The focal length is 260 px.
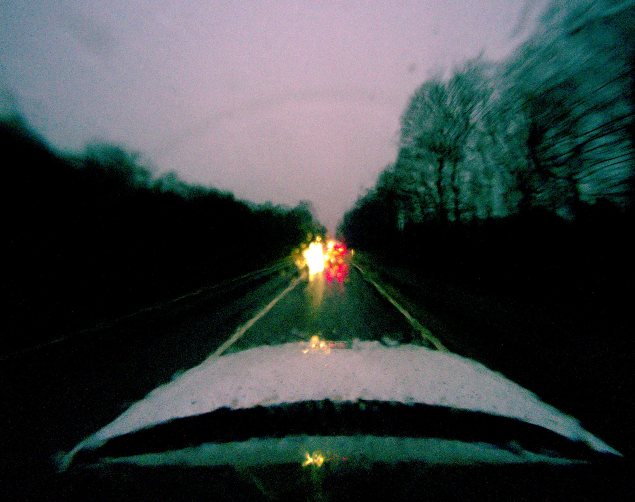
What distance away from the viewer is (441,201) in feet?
71.7

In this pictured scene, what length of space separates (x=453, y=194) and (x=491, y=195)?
3932mm

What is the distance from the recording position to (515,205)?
13.1 metres

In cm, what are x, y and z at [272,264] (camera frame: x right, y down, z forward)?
(-411, 123, 2391)

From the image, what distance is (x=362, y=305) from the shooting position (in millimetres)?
6324

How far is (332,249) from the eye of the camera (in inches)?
985

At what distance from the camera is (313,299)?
7357mm

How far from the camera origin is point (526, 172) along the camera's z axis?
11529mm

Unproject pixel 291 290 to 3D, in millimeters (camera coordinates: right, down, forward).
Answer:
(-879, 1354, 8991)

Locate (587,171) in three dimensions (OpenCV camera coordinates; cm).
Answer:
(1098, -317, 976)

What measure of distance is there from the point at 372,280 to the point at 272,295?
17.2 ft

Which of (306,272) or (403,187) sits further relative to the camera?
(403,187)

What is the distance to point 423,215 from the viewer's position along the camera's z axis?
26762 mm

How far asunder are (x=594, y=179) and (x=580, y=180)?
793 mm

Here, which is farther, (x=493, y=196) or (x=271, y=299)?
(x=493, y=196)

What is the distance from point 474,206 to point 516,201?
23.8 feet

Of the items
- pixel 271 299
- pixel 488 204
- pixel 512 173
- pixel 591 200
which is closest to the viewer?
pixel 271 299

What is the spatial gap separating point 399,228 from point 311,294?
31.2 metres

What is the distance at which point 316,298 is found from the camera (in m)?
7.36

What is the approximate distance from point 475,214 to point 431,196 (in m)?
5.89

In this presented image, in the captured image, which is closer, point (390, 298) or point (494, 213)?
point (390, 298)

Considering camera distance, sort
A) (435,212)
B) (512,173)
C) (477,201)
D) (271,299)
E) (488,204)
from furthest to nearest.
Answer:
(435,212) → (477,201) → (488,204) → (512,173) → (271,299)

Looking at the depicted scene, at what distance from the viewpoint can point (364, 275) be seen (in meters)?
13.8
